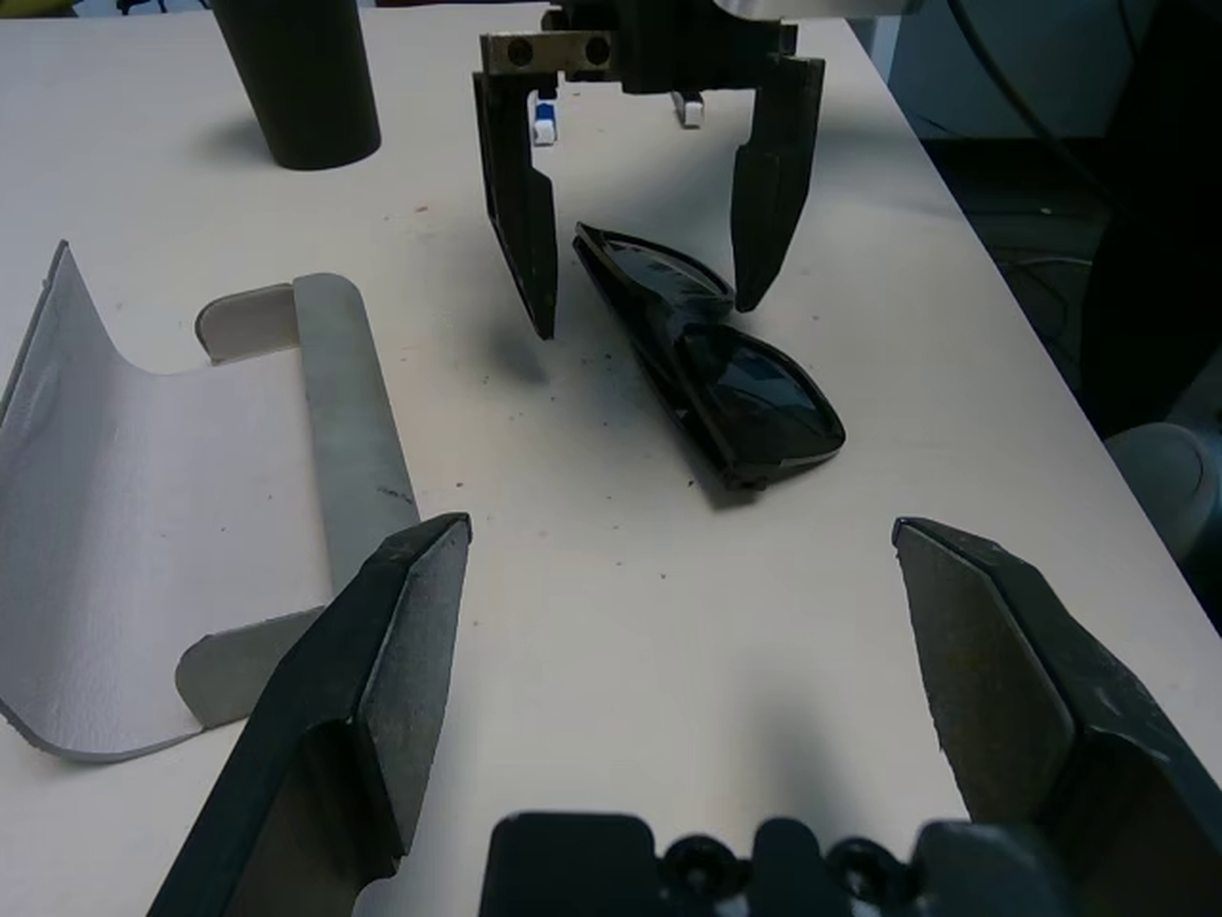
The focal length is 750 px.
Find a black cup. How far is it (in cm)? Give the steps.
Pixel: (298, 48)
Edges: (245, 89), (367, 66)
Apparent span = sqrt((367 - 245)**2 + (89 - 66)**2) = 124 px
Physical span ~ 6.1 cm
Depth = focal length * physical span / apparent span = 750 * 6.1 / 124 = 36.9 cm
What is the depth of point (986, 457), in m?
0.21
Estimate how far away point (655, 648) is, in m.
0.17
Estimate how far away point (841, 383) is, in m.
0.24
